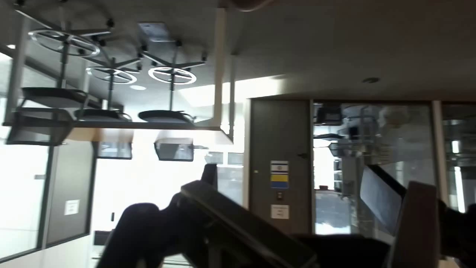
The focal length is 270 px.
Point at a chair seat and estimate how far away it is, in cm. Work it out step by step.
Position in the image: (166, 116)
Edge pixels: (138, 115), (186, 117)
Apparent span = √((186 − 138)² + (117 − 115)²) = 48 px
True span ≈ 51.4 cm
Distance = focal length × true span / apparent span = 270 × 51.4 / 48 = 289.1 cm
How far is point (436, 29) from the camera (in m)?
2.455
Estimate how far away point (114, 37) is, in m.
2.837
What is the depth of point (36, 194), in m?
4.015
